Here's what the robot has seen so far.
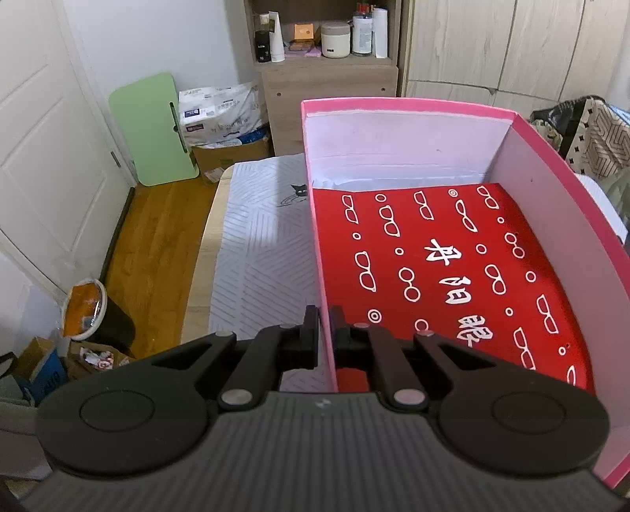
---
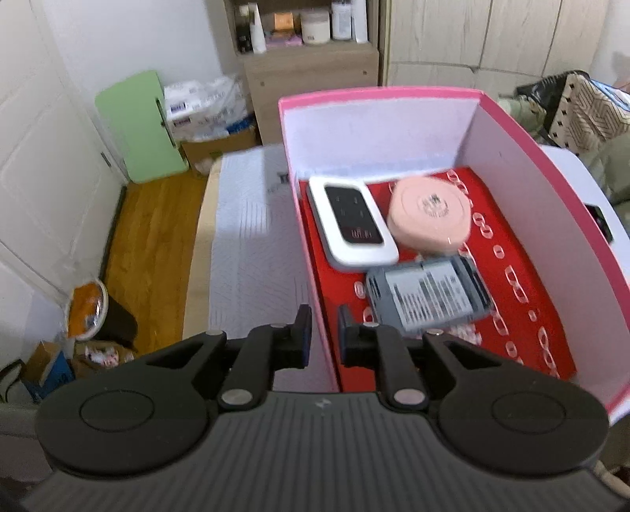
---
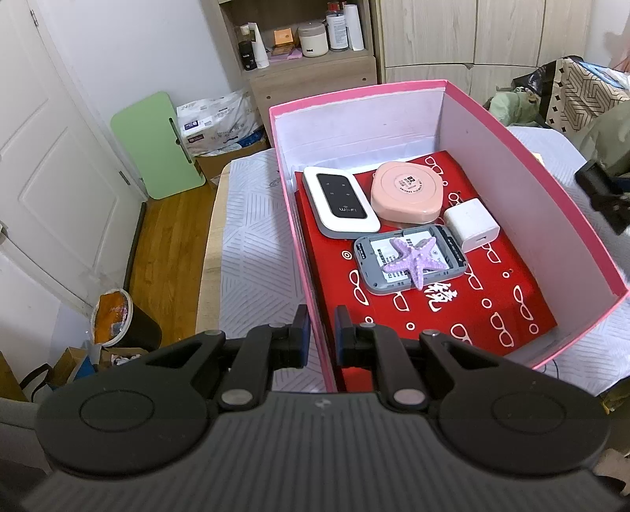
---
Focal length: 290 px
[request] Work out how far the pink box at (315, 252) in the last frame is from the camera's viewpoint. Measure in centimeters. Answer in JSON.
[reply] {"answer_cm": 25.6}
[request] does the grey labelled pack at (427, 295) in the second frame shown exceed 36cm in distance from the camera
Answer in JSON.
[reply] {"answer": false}
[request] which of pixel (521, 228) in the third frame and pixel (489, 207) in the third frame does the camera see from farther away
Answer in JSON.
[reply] {"answer": "pixel (489, 207) in the third frame"}
